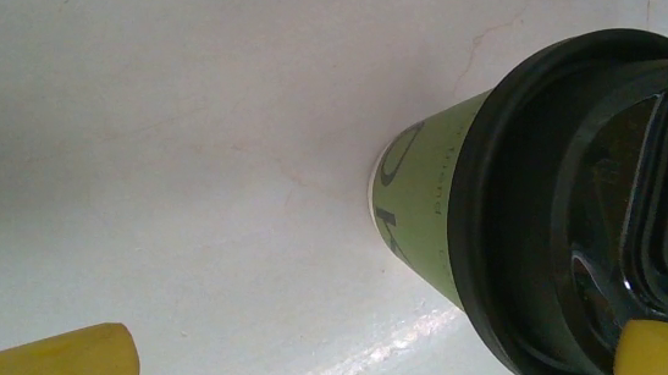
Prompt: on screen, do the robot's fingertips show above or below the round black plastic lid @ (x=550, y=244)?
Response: below

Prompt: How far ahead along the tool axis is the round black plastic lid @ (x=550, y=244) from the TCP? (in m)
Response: approx. 0.007m

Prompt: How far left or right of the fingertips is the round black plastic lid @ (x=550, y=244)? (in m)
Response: right by 0.033m

